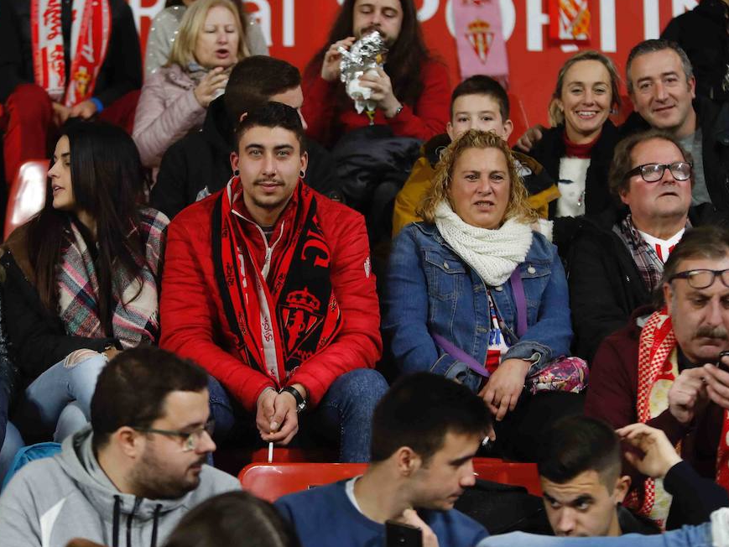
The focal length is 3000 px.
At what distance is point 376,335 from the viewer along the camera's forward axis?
940 centimetres

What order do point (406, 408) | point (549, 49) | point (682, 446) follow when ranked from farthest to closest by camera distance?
point (549, 49) → point (682, 446) → point (406, 408)

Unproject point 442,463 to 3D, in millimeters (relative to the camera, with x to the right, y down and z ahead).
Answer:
(169, 412, 6512)

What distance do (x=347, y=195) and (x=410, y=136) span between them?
0.51 meters

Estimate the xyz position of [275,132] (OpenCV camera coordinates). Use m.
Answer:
(-0.28, -0.44, 9.42)

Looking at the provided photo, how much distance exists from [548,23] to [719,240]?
7397 millimetres

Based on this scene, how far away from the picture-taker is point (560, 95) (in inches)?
466

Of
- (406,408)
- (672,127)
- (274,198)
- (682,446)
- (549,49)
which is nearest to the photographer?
(406,408)

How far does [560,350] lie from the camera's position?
376 inches

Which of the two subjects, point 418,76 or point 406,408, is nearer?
point 406,408

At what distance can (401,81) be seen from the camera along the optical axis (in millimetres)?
12391

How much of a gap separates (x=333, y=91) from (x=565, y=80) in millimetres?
1021

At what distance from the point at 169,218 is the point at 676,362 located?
2.98 metres

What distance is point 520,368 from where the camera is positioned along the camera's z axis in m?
9.26

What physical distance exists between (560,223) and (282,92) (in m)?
1.10

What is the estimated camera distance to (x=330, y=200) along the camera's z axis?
9.82m

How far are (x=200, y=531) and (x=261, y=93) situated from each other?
18.5 ft

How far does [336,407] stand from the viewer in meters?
8.95

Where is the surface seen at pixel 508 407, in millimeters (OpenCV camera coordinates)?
(440, 408, 9165)

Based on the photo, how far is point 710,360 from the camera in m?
7.99

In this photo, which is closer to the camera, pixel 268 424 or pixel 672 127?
pixel 268 424

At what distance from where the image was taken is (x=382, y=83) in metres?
11.8

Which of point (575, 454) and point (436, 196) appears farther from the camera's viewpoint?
point (436, 196)
